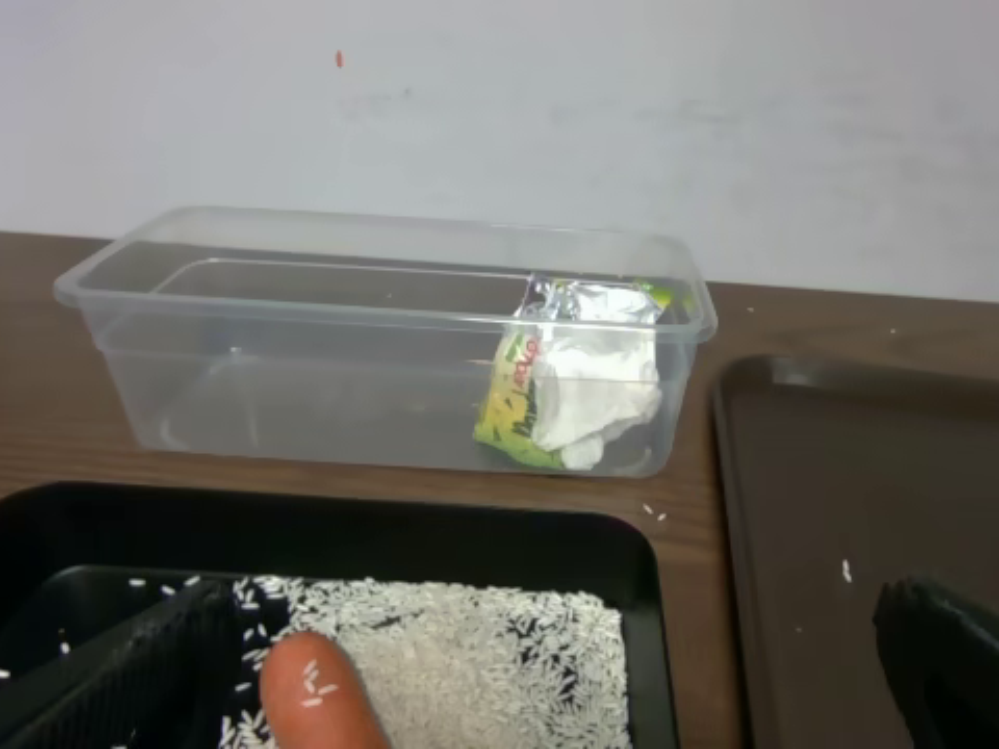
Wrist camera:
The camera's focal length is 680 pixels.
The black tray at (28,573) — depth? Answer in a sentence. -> In camera coordinates, the black tray at (28,573) has a depth of 278 millimetres.
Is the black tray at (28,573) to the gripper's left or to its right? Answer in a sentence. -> To line up with the black tray at (28,573), the gripper must shift left.
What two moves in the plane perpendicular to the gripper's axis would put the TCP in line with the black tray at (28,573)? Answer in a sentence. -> Aligning the claw with the black tray at (28,573) in the gripper's frame takes 222 millimetres left and 124 millimetres down.
